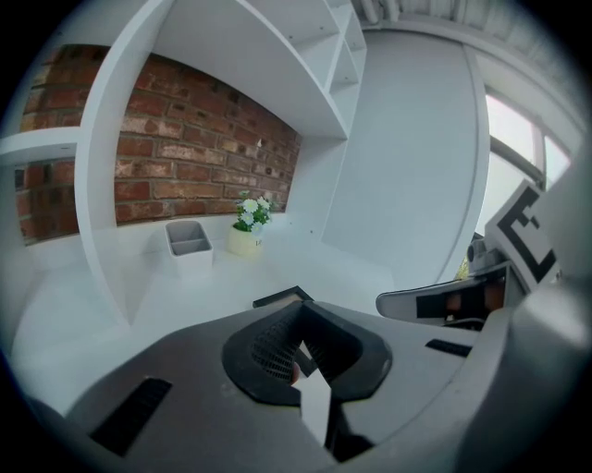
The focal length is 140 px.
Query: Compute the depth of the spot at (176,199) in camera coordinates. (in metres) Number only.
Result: 0.343
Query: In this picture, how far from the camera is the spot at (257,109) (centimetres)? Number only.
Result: 43.3
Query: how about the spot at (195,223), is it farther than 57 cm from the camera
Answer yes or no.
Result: no
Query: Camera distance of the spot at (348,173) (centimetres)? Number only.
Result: 57.0
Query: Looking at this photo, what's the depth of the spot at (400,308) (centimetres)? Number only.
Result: 9.9
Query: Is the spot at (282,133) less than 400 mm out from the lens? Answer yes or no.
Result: no
